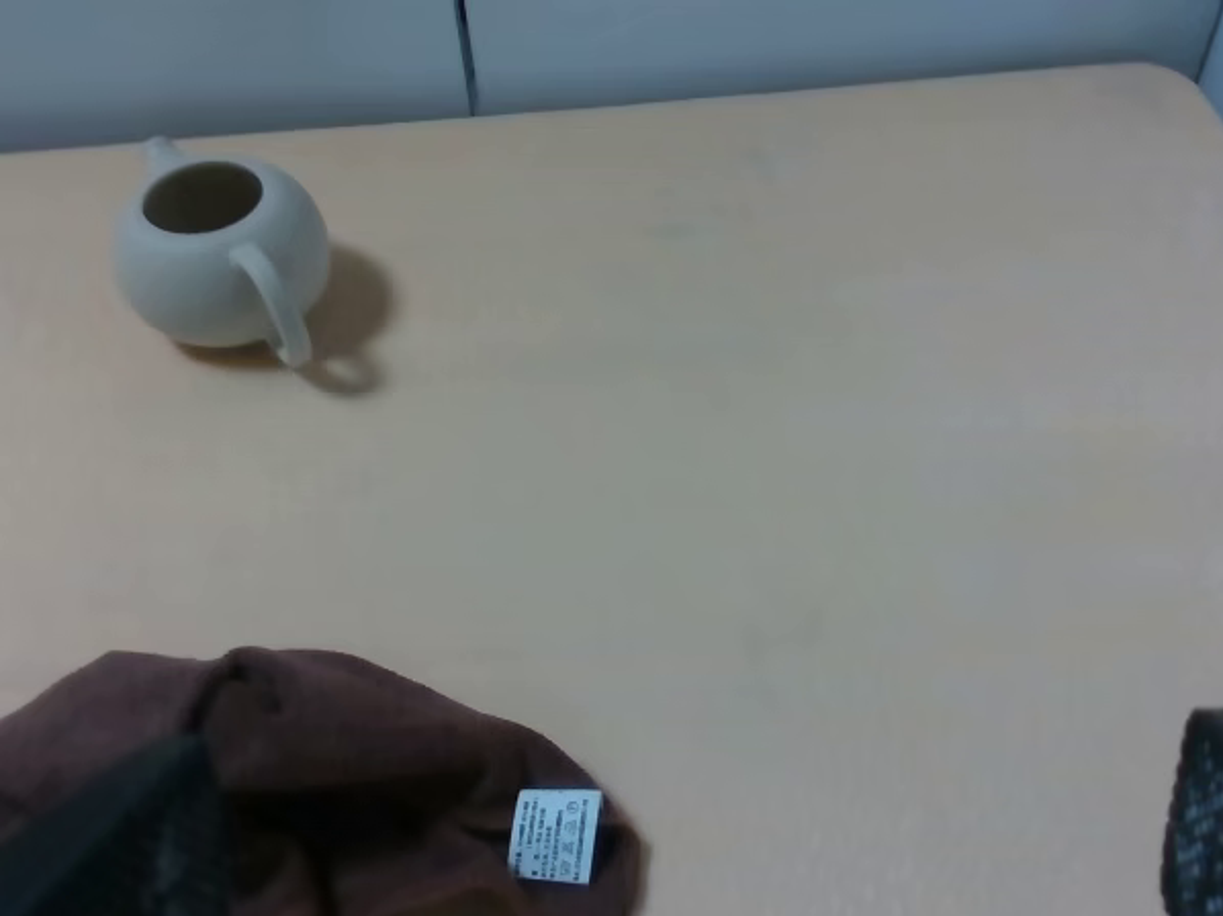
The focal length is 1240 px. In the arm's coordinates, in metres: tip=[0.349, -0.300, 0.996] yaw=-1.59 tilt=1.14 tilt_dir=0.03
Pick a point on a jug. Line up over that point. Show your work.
Jug: pixel (215, 246)
Where the gripper would land: below the picture
Offset right in the picture ~ -0.185 m
Offset up in the picture ~ 0.351 m
Picture right, in the arm's axes = (cos(yaw), sin(yaw)) = (cos(-1.59), sin(-1.59)) = (-0.019, -1.000)
Picture up, in the arm's axes = (-sin(yaw), cos(yaw)) = (1.000, -0.019)
Move = offset right * picture right + offset up * picture up = -0.185 * (-0.019, -1.000) + 0.351 * (1.000, -0.019) = (0.355, 0.178) m
New position = tip + move = (0.349, -0.300) + (0.355, 0.178) = (0.704, -0.122) m
Distance to move = sqrt(0.355**2 + 0.178**2) = 0.397 m
Lined up before the move (within 0.02 m)? 0.397 >= 0.02, so no
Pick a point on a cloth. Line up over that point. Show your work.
Cloth: pixel (338, 800)
Where the gripper would land: below the picture
Offset right in the picture ~ -0.110 m
Offset up in the picture ~ 0.126 m
Picture right, in the arm's axes = (cos(yaw), sin(yaw)) = (cos(-1.59), sin(-1.59)) = (-0.019, -1.000)
Picture up, in the arm's axes = (-sin(yaw), cos(yaw)) = (1.000, -0.019)
Move = offset right * picture right + offset up * picture up = -0.110 * (-0.019, -1.000) + 0.126 * (1.000, -0.019) = (0.128, 0.108) m
New position = tip + move = (0.349, -0.300) + (0.128, 0.108) = (0.477, -0.192) m
Distance to move = sqrt(0.128**2 + 0.108**2) = 0.167 m
Lined up before the move (within 0.02 m)? 0.167 >= 0.02, so no
